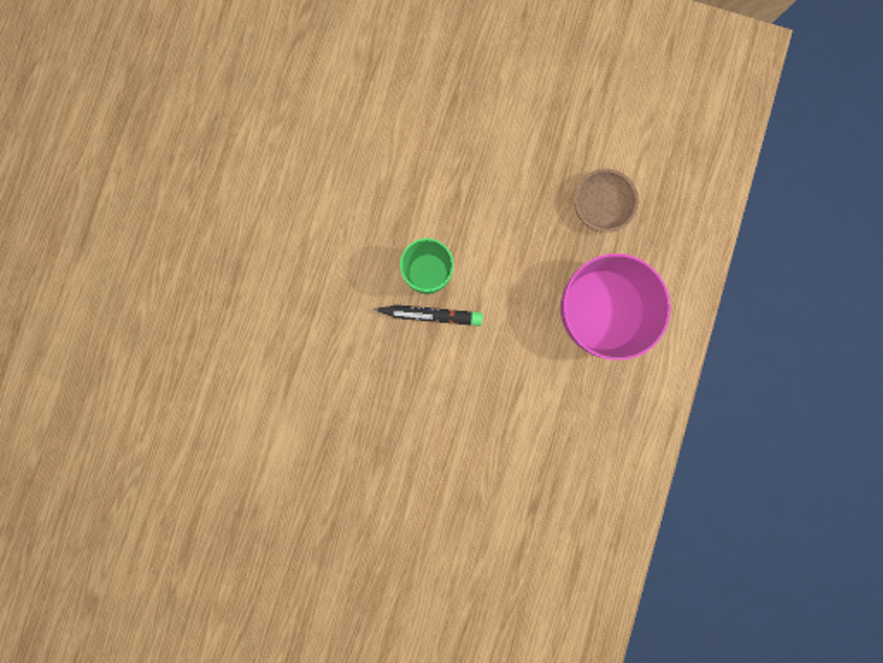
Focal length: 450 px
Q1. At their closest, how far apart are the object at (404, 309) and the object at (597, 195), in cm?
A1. 16.6 cm.

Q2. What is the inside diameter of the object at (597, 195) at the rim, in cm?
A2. 7.0 cm.

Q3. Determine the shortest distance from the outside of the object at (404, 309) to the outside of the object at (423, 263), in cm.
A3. 1.6 cm.

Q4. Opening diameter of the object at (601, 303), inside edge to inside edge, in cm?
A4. 11.6 cm.

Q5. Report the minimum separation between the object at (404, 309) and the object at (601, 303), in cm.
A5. 9.2 cm.

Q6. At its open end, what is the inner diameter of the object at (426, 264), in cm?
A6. 5.5 cm.

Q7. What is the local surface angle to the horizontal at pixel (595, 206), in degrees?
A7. 0°.

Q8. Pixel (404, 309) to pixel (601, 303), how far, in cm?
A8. 24.2 cm.

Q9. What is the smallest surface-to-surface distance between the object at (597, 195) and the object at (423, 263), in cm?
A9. 16.7 cm.

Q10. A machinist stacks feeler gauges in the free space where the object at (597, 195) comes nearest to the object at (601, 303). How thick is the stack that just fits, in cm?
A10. 3.7 cm.

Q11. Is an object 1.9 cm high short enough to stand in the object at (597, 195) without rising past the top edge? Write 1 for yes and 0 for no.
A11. 0

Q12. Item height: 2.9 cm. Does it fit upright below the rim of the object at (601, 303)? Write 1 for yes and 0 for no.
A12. 1

